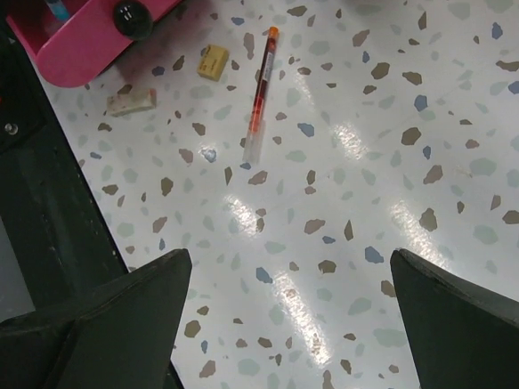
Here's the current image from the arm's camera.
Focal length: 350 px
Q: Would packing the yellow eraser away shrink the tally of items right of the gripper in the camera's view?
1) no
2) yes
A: 1
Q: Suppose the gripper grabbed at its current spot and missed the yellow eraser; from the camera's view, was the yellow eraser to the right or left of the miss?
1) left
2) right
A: 1
